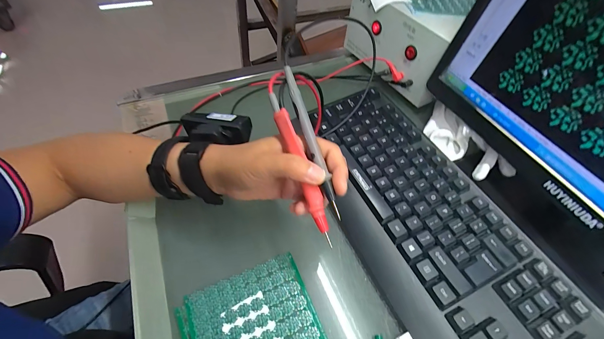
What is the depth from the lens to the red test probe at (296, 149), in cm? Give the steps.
Edges: (274, 93), (332, 248)
Real size parallel to the image plane ≈ 14.1 cm
Apparent size = √((332 - 274)² + (248 - 93)²) = 165 px
Focal length ≈ 270 px
Depth = focal length · real size / apparent size = 270 · 14.1 / 165 = 23.1 cm
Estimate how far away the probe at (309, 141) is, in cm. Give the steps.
Edges: (283, 66), (339, 219)
Real size parallel to the image plane ≈ 14.2 cm
Apparent size = √((339 - 283)² + (219 - 66)²) = 163 px
Depth = focal length · real size / apparent size = 270 · 14.2 / 163 = 23.5 cm
